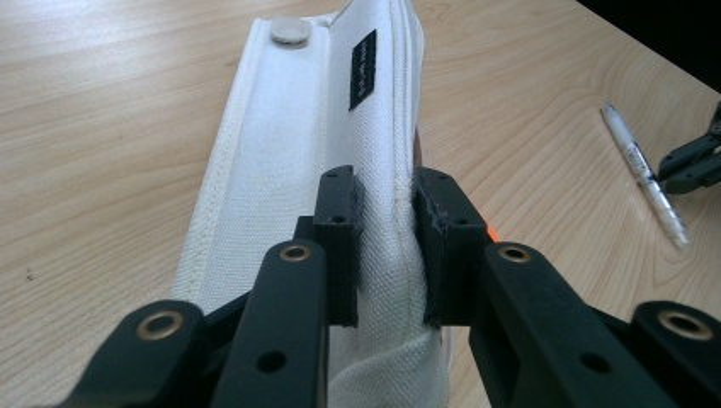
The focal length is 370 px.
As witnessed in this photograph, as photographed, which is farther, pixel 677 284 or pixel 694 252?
pixel 694 252

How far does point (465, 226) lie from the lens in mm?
80

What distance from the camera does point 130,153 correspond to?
0.19 meters

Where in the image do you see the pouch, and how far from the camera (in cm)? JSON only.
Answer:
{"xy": [281, 170], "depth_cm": 19.5}

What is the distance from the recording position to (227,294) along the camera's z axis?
15.5 centimetres

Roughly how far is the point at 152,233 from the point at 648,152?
38.6 cm

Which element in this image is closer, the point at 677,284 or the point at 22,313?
the point at 22,313

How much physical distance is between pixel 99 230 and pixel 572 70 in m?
0.42

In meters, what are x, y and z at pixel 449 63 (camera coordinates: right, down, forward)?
(0.078, -0.121, 0.317)

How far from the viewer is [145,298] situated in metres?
0.15

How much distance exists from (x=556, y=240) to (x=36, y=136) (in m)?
0.29

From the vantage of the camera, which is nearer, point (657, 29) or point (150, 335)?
point (150, 335)

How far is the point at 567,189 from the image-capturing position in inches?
10.32

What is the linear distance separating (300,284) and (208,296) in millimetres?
103

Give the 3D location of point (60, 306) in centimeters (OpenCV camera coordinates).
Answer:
(-11.6, 4.0, 14.2)

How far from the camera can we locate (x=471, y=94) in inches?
11.80

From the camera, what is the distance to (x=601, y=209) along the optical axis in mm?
259

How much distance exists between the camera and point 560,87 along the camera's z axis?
13.59 inches
